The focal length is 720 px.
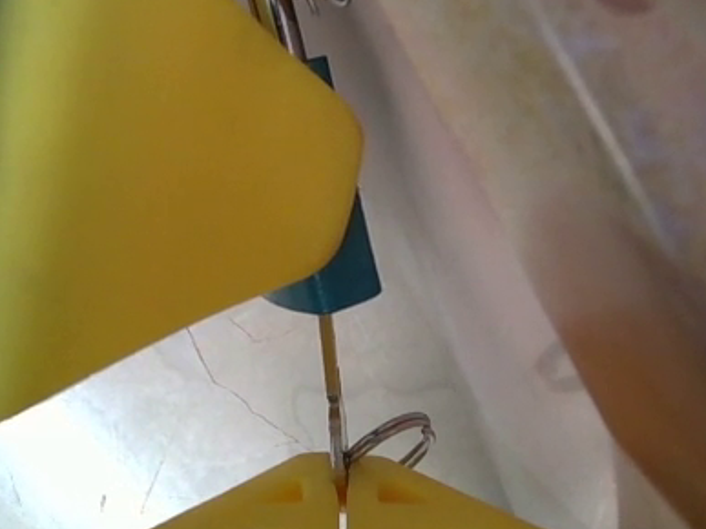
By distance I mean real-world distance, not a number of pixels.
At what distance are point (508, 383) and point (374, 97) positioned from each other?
65mm

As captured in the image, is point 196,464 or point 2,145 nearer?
point 2,145

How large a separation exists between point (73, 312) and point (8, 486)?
13.2 centimetres

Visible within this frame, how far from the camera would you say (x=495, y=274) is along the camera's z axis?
0.477 feet

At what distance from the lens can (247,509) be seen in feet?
0.252

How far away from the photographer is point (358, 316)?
0.148m

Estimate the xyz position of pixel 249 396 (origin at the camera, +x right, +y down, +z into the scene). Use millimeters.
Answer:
(-22, 27, 150)

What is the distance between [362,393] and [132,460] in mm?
51

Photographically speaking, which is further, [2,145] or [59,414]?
[59,414]

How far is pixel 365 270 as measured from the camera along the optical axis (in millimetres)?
72

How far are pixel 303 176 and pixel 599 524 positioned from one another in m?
0.109

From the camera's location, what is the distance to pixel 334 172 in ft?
0.212

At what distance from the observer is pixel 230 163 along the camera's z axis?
53mm

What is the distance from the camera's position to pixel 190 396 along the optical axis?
0.151 m

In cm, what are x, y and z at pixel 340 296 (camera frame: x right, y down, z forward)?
(-0.1, 0.3, 7.1)

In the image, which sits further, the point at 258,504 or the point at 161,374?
the point at 161,374

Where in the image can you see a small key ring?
[389,431]

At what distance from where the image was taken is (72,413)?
6.06 inches

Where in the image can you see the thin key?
[332,367]

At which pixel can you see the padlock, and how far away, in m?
(343,269), 0.071 m
